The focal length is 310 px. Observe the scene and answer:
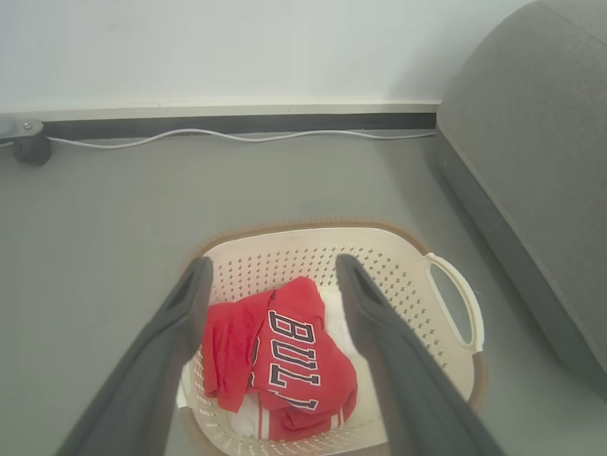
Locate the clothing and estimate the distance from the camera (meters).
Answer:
(287, 354), 0.372 meters

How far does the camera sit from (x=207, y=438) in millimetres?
238

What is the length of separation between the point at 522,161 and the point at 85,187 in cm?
73.3

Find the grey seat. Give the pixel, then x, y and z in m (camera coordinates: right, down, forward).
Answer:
[570,158], at (0.332, -0.087, 0.395)

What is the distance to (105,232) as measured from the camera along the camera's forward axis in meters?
0.508

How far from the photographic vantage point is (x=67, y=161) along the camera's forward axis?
58.4 centimetres

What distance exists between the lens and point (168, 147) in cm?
64.7

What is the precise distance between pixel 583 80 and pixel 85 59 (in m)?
0.742

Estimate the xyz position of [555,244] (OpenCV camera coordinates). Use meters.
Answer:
(0.332, 0.021, 0.417)

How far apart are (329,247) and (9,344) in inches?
18.44

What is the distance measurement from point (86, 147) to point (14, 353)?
421 millimetres

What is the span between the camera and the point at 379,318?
0.079 m

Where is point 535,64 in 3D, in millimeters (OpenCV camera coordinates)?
(319, -224, 436)

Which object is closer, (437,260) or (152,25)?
(437,260)

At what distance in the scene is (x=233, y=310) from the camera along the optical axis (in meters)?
0.416

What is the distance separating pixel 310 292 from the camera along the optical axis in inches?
17.41

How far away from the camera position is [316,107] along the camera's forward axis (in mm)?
703

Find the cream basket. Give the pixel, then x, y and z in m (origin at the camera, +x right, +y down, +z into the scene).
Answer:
[400, 259], at (0.128, 0.042, 0.413)

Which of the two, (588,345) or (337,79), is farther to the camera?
(337,79)
